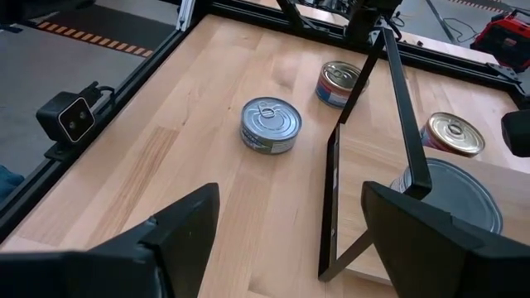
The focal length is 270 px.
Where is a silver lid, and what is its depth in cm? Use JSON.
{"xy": [271, 118], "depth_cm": 37.6}
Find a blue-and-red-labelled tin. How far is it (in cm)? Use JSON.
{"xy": [339, 73], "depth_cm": 46.2}
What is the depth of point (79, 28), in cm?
190.5
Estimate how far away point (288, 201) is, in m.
0.330
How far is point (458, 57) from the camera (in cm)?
63.5
